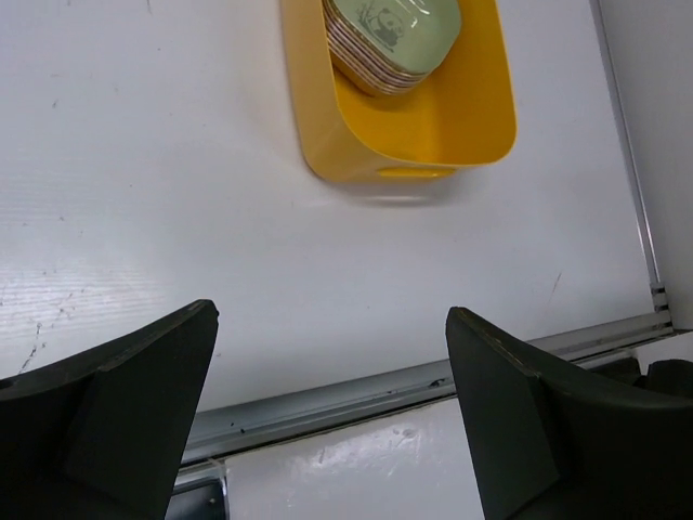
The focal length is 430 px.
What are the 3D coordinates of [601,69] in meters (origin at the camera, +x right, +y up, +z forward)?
(0.440, 0.335, 0.725)

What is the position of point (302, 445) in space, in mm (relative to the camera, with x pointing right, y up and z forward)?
(-41, -168, 393)

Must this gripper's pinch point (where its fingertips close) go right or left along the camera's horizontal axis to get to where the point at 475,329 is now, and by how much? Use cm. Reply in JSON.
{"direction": "right", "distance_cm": 4.2}

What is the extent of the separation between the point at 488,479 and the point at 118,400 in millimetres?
88

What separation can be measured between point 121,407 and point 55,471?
20 millimetres

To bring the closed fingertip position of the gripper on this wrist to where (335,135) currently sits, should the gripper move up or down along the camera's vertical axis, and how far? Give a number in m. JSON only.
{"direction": "up", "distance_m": 0.126}

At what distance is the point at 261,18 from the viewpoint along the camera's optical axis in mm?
444

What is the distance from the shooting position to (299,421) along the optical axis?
0.413 metres

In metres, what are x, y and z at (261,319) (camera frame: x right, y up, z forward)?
(-0.080, -0.051, 0.399)

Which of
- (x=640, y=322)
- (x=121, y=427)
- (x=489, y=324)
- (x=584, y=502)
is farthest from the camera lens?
(x=640, y=322)

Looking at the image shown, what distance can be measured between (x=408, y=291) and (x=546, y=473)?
1.322ft

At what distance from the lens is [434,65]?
17.20 inches

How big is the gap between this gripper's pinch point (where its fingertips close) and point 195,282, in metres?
0.261

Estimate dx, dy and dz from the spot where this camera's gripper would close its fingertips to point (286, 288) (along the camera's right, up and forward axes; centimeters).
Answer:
(-5.2, -0.7, 26.5)

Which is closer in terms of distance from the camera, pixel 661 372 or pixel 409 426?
pixel 409 426

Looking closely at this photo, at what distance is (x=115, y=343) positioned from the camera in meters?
0.101

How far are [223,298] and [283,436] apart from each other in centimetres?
14.3

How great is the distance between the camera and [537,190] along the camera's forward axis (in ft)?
1.968

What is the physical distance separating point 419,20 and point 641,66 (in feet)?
1.849

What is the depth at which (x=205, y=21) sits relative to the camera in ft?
1.364

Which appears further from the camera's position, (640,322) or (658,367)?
(640,322)

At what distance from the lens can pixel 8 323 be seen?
1.028ft

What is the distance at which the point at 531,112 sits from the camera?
62.0 centimetres

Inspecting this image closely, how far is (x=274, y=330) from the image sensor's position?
1.321 feet

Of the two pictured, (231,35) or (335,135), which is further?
(231,35)

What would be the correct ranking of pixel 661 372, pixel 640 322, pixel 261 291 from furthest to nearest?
1. pixel 640 322
2. pixel 661 372
3. pixel 261 291

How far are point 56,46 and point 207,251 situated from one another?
0.212 metres
